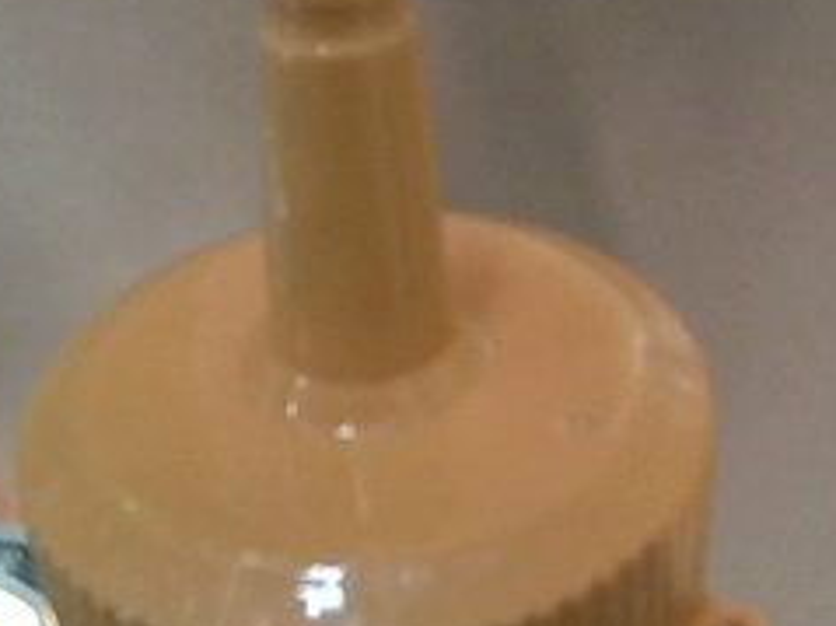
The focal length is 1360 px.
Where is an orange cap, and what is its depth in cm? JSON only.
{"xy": [362, 480], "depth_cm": 8.9}
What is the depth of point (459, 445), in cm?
9.2
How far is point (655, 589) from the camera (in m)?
0.09
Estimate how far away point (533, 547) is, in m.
0.09
